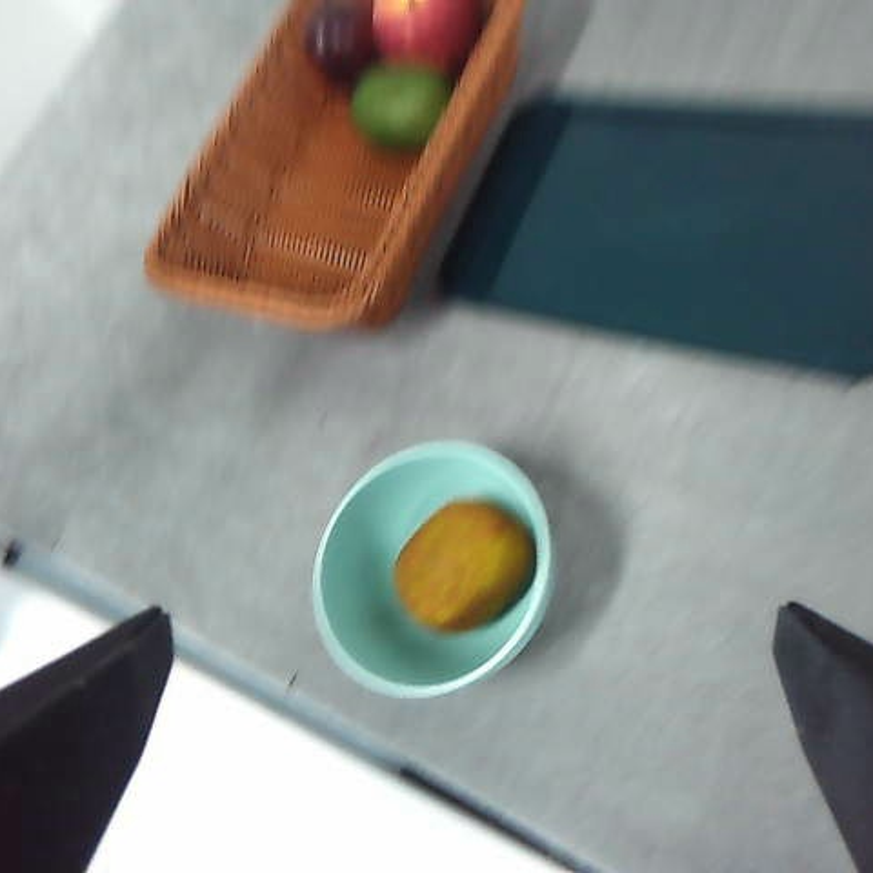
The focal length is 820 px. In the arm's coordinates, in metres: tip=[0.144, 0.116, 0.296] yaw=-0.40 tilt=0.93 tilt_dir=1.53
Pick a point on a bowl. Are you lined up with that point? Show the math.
Bowl: at (351, 590)
Going straight down, the gripper lands at: (751, 783)
Offset right in the image ~ -0.174 m
Offset up in the image ~ 0.089 m
Image right, in the arm's axes = (cos(yaw), sin(yaw)) = (cos(-0.40), sin(-0.40)) = (0.921, -0.389)
Image up, in the arm's axes = (-sin(yaw), cos(yaw)) = (0.389, 0.921)
Move = offset right * image right + offset up * image up = -0.174 * (0.921, -0.389) + 0.089 * (0.389, 0.921) = (-0.126, 0.150) m
New position = tip + move = (0.144, 0.116) + (-0.126, 0.150) = (0.018, 0.266) m
Distance to move = sqrt((-0.126)**2 + 0.150**2) = 0.196 m
Lined up (within 0.02 m)? 0.196 >= 0.02, so no
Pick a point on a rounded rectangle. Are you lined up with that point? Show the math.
Rounded rectangle: at (722, 230)
Going straight down, the gripper lands at: (751, 783)
Offset right in the image ~ 0.027 m (as if seen from straight overhead; perspective puts the point's pixel left of the landing spot)
Offset up in the image ~ 0.277 m
Image right, in the arm's axes = (cos(yaw), sin(yaw)) = (cos(-0.40), sin(-0.40)) = (0.921, -0.389)
Image up, in the arm's axes = (-sin(yaw), cos(yaw)) = (0.389, 0.921)
Move = offset right * image right + offset up * image up = 0.027 * (0.921, -0.389) + 0.277 * (0.389, 0.921) = (0.133, 0.245) m
New position = tip + move = (0.144, 0.116) + (0.133, 0.245) = (0.277, 0.361) m
Distance to move = sqrt(0.133**2 + 0.245**2) = 0.279 m
Lined up (within 0.02 m)? 0.279 >= 0.02, so no
